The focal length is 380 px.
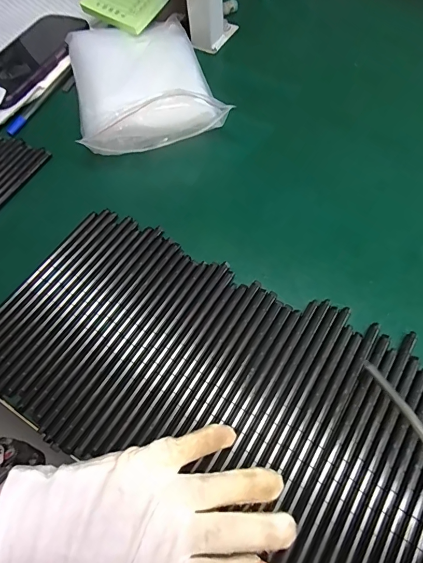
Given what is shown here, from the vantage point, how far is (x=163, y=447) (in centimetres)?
23.6

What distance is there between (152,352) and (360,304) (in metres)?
0.167

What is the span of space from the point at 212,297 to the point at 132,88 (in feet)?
0.794

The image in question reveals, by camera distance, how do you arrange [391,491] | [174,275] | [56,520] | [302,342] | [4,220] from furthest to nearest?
[4,220]
[174,275]
[302,342]
[391,491]
[56,520]

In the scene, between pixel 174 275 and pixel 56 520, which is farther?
pixel 174 275

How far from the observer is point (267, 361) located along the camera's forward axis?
10.93 inches

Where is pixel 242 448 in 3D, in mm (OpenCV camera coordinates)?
(21, 112, 252)

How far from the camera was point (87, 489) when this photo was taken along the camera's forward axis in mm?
220

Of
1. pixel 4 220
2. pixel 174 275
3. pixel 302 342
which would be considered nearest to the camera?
pixel 302 342

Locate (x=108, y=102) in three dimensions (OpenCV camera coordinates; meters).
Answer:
(-0.104, -0.180, 0.379)

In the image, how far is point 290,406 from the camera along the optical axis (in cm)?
26.3

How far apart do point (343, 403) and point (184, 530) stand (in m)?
0.129

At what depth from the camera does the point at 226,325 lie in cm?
29.4

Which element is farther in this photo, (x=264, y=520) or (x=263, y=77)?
(x=263, y=77)

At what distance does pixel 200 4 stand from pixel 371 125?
237 mm

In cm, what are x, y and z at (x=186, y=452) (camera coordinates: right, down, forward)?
(-1.6, 10.7, 23.6)

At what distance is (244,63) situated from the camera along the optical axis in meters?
0.478

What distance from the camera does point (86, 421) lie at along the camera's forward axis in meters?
0.267

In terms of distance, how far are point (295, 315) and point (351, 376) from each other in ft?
0.195

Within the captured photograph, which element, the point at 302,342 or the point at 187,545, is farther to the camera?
the point at 302,342

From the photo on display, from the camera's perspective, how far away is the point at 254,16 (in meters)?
0.505

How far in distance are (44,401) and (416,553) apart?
259 mm

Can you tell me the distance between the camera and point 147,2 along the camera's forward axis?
455mm
